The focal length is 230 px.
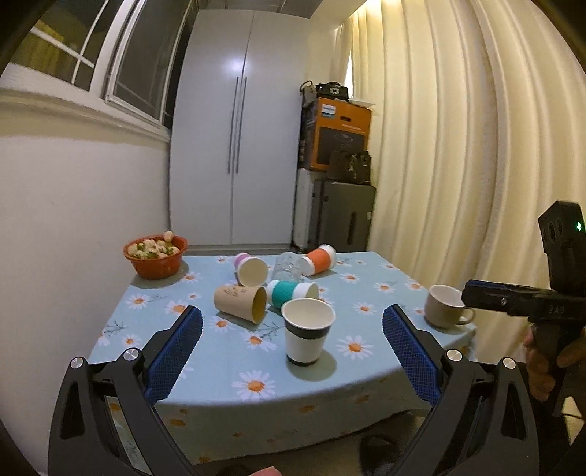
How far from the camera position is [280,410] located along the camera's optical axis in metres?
0.26

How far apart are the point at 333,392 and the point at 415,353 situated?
0.868 feet

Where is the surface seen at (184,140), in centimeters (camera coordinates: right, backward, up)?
(-82.3, -142.1, 78.2)

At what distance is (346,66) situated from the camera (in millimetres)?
1542

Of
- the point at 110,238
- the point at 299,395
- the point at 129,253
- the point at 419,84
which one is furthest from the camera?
the point at 419,84

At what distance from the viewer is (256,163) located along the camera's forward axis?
1640 mm

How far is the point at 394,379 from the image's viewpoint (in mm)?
317

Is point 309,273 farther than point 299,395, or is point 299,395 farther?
point 309,273

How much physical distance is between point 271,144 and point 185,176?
0.71 metres

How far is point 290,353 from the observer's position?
312 mm

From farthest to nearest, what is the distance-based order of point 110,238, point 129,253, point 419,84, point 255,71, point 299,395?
point 255,71 → point 419,84 → point 110,238 → point 129,253 → point 299,395

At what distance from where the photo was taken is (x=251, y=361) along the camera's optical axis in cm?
31.5

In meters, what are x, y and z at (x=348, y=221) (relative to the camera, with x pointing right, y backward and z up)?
(0.354, -1.435, 0.151)

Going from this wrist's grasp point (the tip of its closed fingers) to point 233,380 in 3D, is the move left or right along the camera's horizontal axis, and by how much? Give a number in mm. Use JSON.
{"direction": "left", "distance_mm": 86}

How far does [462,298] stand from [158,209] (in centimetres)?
166.1

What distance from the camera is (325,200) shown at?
1.41 m

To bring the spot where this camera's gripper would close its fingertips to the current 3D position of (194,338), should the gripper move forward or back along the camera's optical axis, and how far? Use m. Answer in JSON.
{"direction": "back", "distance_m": 0.034}

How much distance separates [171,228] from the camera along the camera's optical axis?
5.346ft

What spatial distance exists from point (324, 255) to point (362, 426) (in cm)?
45.5

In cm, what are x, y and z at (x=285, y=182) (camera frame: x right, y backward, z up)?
(-7.1, -175.4, 49.7)

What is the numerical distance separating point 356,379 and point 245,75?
1907mm

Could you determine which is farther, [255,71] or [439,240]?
[255,71]

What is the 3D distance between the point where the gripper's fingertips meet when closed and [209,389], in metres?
0.23

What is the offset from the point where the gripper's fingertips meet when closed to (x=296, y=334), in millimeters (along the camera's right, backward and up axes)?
(3, -157, -85)

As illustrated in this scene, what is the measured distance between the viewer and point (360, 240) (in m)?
1.50

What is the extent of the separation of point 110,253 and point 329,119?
4.962ft

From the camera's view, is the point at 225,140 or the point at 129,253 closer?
the point at 129,253
